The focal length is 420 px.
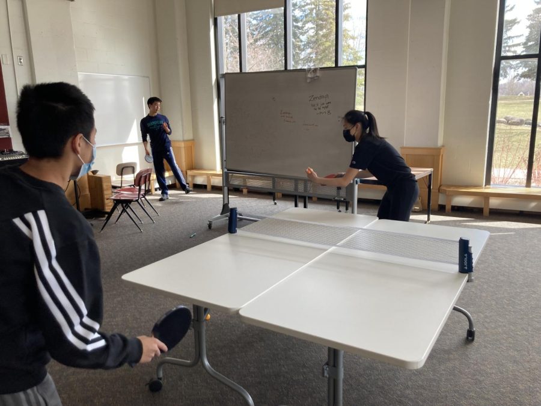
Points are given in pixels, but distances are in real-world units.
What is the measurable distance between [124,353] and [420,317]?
919mm

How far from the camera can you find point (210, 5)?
7.21m

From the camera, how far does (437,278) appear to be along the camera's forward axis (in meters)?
1.72

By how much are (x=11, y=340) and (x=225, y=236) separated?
1440 mm

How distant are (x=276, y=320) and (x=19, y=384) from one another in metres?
0.72

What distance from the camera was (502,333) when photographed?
2.66 meters

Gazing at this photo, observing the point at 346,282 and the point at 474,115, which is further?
the point at 474,115

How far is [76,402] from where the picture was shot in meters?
2.11

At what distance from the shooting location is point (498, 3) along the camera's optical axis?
5344mm

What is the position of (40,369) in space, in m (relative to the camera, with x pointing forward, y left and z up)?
(1.04, 0.56, -0.41)

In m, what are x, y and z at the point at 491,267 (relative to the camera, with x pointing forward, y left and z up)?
(3.79, -1.98, -0.58)

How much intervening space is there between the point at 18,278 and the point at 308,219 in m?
1.94

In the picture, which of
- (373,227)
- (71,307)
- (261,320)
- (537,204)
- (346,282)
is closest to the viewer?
(71,307)

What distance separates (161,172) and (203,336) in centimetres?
512

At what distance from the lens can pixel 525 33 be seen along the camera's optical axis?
5414 mm

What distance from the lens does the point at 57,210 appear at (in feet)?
3.14

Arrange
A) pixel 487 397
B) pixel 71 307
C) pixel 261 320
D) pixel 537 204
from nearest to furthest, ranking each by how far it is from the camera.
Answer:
1. pixel 71 307
2. pixel 261 320
3. pixel 487 397
4. pixel 537 204

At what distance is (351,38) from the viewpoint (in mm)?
6422

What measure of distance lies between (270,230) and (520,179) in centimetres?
484

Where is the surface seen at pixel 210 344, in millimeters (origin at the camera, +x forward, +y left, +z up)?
(2600, 367, -867)

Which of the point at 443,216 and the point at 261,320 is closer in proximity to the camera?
the point at 261,320

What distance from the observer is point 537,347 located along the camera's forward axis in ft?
8.15

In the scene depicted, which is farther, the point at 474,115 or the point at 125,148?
the point at 125,148
